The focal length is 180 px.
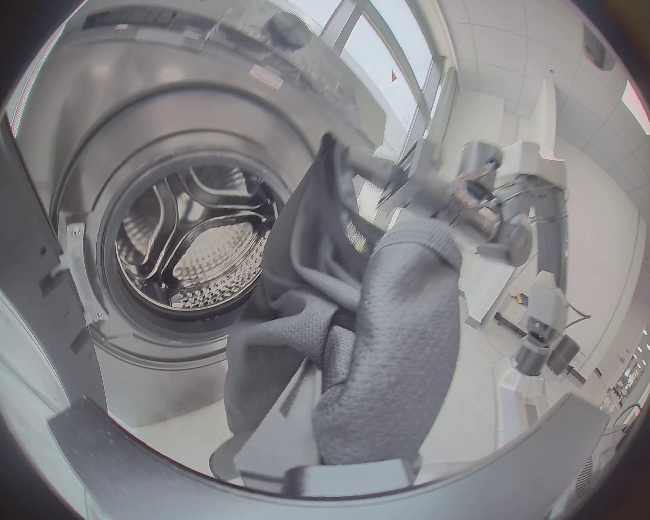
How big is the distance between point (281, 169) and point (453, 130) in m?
2.632

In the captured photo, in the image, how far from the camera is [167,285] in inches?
16.28

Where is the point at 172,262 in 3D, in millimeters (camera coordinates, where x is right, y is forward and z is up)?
(-435, 407, -9)

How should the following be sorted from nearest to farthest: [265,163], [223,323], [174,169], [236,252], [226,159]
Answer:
1. [174,169]
2. [226,159]
3. [265,163]
4. [223,323]
5. [236,252]

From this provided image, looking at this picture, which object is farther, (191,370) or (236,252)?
(236,252)

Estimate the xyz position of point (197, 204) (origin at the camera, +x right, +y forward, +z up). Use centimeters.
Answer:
(-33.2, 38.5, 14.2)

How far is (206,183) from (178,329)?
354mm

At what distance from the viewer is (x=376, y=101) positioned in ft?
0.899

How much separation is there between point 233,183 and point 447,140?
2.533 m

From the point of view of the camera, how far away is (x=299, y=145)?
22.8cm

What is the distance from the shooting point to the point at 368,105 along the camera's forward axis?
26.0cm

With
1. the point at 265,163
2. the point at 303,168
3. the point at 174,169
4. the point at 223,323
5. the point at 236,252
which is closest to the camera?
the point at 174,169

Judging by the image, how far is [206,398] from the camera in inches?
12.98

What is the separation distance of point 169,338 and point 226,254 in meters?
0.366

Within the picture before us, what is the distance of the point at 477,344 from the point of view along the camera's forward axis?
3.624 feet

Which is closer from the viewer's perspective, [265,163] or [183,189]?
[265,163]

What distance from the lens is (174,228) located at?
36.3 centimetres

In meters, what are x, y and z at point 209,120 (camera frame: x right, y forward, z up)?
(-0.125, 0.137, 0.151)

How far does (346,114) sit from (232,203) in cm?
39.0

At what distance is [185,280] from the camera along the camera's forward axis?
1.490ft

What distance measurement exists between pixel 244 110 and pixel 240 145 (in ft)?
0.139

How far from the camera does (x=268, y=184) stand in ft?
0.753

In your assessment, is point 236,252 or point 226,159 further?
point 236,252
